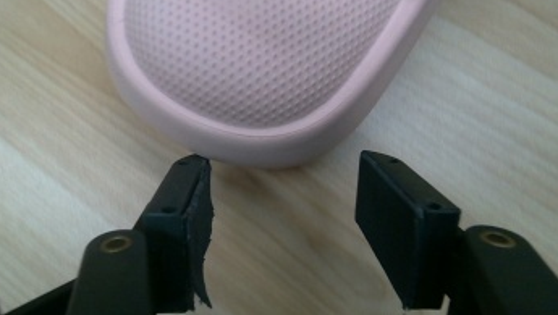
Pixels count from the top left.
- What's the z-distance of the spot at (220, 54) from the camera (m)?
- 0.095 metres or so.
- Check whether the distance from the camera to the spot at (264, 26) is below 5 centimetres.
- No.
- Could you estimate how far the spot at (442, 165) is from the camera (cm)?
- About 12.7 centimetres.
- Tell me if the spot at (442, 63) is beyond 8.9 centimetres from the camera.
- Yes.
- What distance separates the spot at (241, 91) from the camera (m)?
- Its depth is about 0.096 metres.
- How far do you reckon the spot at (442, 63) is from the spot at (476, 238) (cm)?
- It comes to 8.5 centimetres.
